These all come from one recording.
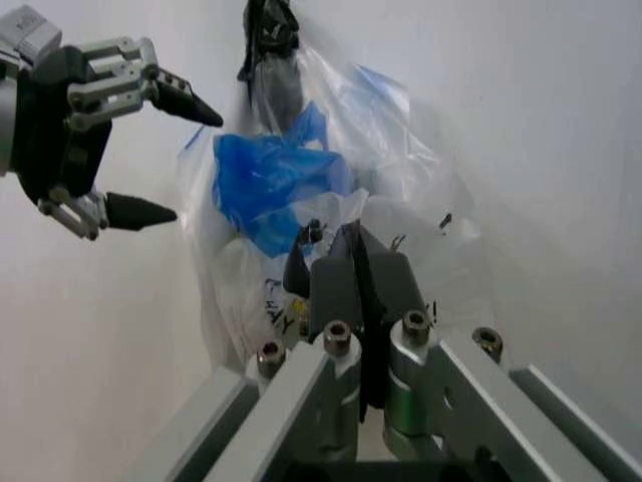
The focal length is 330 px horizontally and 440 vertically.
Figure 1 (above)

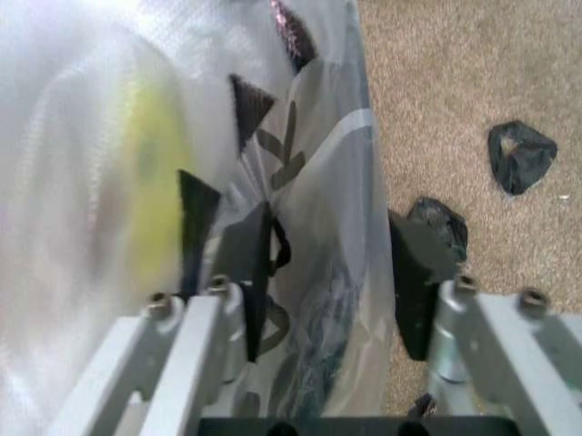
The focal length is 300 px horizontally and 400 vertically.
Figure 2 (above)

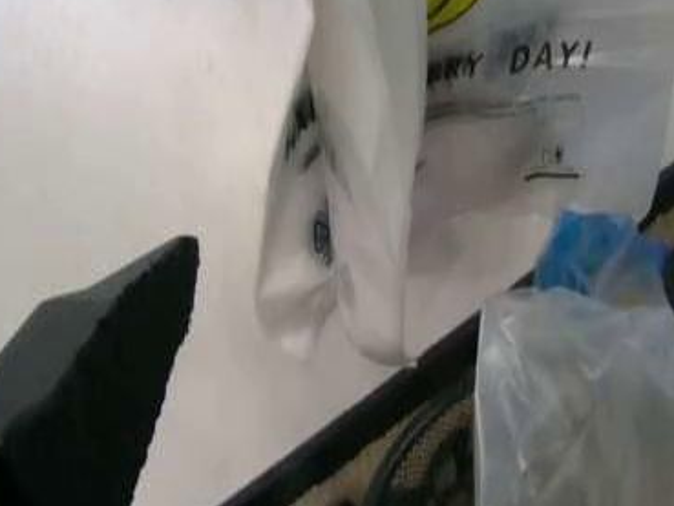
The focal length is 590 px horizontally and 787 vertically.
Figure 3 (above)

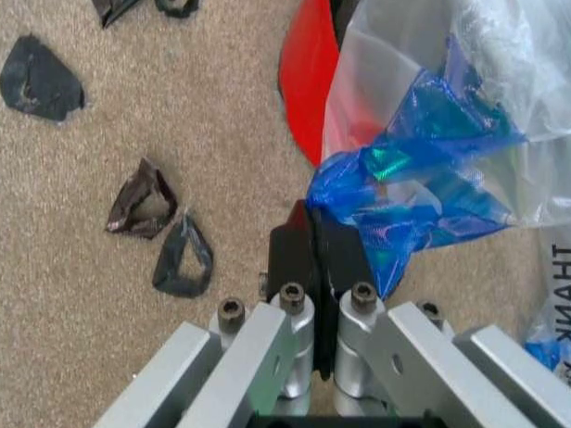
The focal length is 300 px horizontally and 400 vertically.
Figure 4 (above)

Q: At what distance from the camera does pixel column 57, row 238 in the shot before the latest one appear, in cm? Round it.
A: 37 cm
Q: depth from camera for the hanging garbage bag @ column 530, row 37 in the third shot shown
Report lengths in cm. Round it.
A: 37 cm
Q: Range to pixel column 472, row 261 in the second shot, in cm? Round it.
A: 30 cm
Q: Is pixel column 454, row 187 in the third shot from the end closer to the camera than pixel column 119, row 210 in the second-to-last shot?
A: yep
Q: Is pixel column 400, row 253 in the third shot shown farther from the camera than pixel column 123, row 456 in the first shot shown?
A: nope
